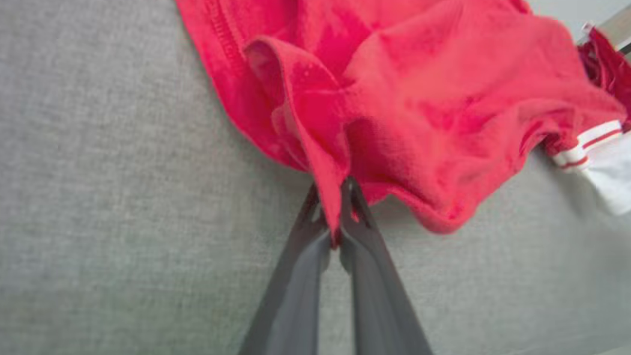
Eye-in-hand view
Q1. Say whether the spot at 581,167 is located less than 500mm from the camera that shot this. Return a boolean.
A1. True

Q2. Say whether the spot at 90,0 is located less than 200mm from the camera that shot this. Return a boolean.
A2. True

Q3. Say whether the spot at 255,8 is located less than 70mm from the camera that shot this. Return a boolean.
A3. False

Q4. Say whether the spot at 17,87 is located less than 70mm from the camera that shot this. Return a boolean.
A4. False

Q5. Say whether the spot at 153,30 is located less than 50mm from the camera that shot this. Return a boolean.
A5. False

